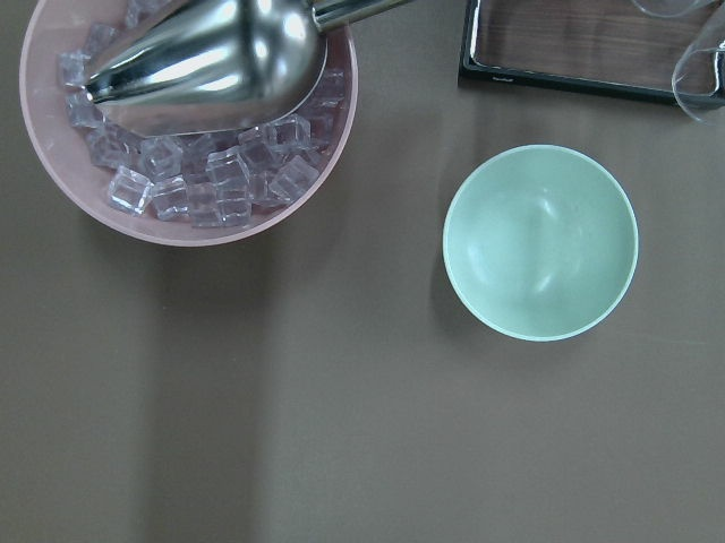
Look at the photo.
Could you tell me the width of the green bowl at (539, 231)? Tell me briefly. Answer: 13.4 cm wide.
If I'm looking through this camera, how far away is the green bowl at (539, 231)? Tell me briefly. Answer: 40.8 cm.
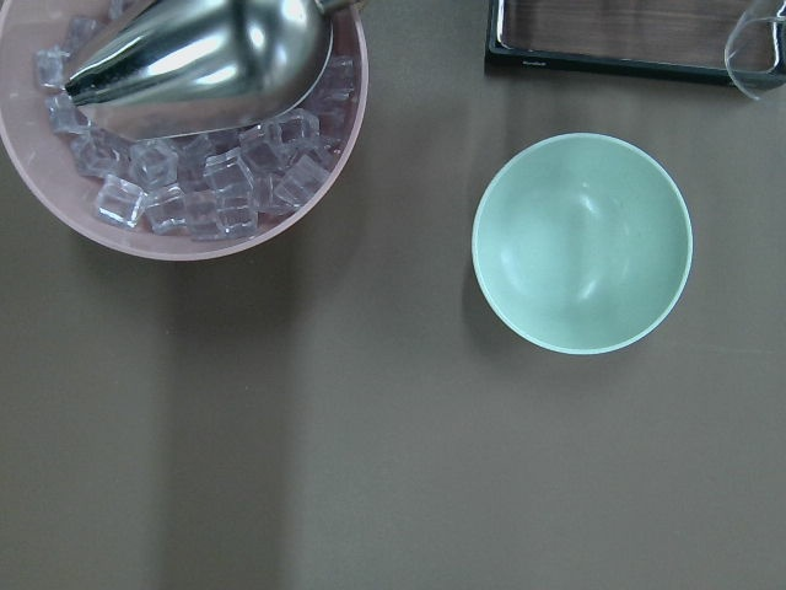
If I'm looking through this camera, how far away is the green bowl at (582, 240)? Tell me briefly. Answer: 39.5 cm.
